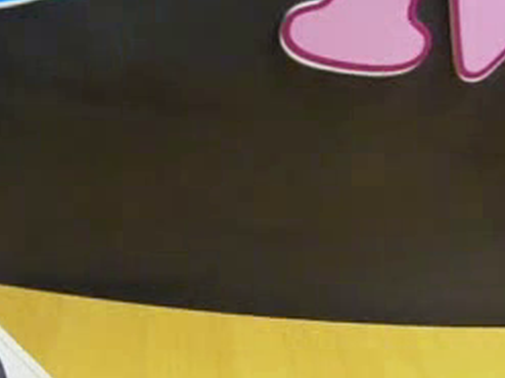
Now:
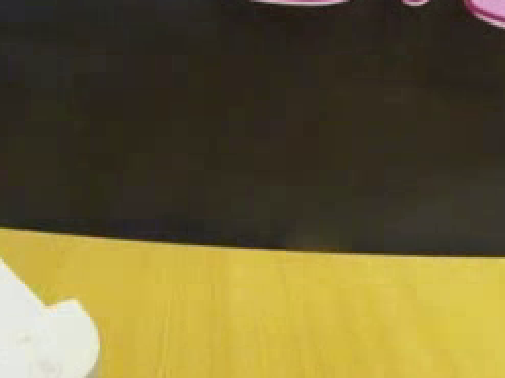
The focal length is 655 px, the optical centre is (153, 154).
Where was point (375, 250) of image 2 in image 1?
[378, 317]
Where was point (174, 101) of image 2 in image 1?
[201, 163]
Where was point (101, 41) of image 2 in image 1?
[131, 95]
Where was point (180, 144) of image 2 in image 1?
[199, 207]
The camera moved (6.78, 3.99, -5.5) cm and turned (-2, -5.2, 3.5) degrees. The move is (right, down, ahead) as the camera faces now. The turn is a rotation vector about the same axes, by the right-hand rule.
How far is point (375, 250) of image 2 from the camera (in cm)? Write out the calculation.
Same point in image 1: (378, 317)
Lens distortion: too large to triangulate
Depth by eye: about 71.5 cm
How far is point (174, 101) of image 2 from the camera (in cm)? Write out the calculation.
Same point in image 1: (201, 163)
Lens distortion: too large to triangulate
Depth by eye: about 57.9 cm
